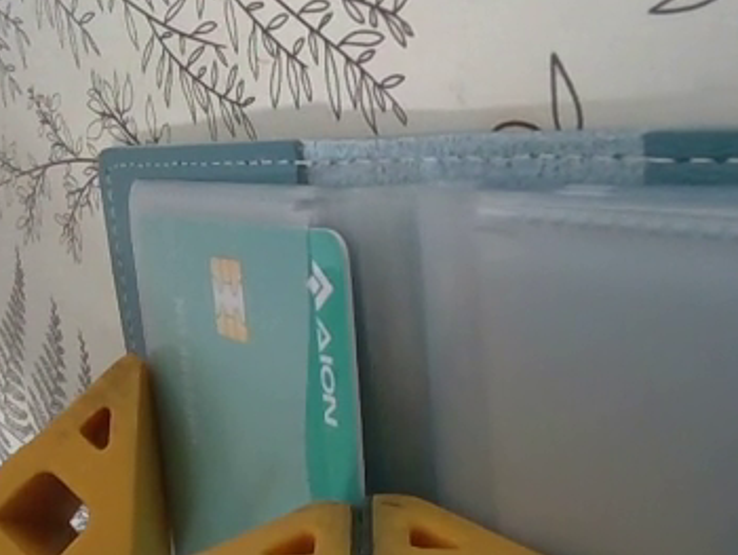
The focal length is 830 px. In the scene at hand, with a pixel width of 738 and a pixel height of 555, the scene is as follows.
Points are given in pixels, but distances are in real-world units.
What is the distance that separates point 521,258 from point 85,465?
74 mm

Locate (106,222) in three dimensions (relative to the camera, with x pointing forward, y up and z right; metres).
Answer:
(0.144, 0.010, -0.046)

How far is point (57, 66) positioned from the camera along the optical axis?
0.494 ft

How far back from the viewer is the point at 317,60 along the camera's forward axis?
10.0cm

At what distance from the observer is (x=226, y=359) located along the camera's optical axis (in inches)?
4.48

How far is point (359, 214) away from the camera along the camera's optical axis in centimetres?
9.4

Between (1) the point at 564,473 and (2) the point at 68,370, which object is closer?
(1) the point at 564,473

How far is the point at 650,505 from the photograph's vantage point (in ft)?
0.249

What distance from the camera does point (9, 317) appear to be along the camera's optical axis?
19.7 centimetres

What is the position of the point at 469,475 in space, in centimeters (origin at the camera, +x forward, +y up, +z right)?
(9.1, -2.1, 1.1)

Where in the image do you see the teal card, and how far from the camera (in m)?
(241, 372), 0.111 m

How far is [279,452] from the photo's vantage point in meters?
0.107

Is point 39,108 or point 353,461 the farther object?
point 39,108

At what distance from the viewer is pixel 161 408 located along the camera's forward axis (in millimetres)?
132

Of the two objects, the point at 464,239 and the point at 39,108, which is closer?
the point at 464,239

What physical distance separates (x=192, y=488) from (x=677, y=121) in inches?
3.58

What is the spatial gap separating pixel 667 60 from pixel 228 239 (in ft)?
0.197
